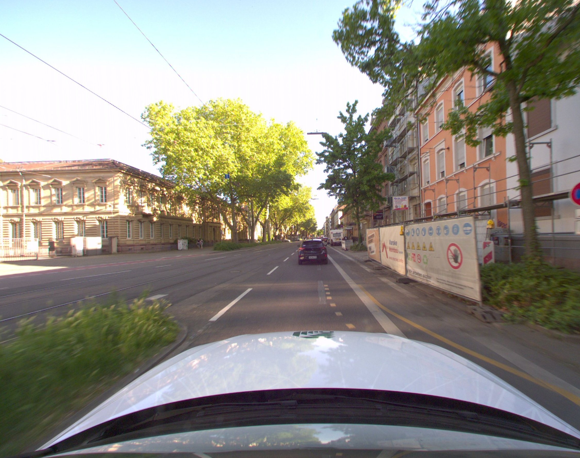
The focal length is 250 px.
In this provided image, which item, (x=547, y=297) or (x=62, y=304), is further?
(x=62, y=304)

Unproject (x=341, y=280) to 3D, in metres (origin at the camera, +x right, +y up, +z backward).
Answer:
(1.85, -1.81, -8.68)

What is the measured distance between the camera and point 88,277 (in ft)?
39.4

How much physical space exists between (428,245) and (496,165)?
27.5 feet

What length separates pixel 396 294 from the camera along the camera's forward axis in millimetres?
6520

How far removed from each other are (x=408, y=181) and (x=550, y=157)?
11855 mm

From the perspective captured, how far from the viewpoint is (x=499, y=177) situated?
11.2 meters

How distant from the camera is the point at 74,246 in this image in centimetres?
2687

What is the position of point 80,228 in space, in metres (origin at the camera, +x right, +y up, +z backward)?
(-25.73, 0.03, -33.46)

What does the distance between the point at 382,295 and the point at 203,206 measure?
52323mm

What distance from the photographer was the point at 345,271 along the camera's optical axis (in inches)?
437

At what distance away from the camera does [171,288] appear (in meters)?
8.39

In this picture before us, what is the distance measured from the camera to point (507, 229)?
1027 cm

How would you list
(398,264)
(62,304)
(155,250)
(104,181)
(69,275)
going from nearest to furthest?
(62,304), (398,264), (69,275), (104,181), (155,250)

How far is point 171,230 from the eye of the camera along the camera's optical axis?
43.8 meters

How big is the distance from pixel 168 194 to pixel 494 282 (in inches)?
1779

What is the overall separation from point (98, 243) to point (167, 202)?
1419 cm

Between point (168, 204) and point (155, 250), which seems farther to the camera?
point (168, 204)

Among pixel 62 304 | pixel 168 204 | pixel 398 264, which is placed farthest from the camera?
pixel 168 204

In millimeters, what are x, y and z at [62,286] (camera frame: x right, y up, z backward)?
(-8383, -2122, -10007)

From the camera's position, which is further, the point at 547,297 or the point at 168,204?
the point at 168,204

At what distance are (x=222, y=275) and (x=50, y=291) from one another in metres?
5.40

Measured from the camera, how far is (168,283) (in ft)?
31.3
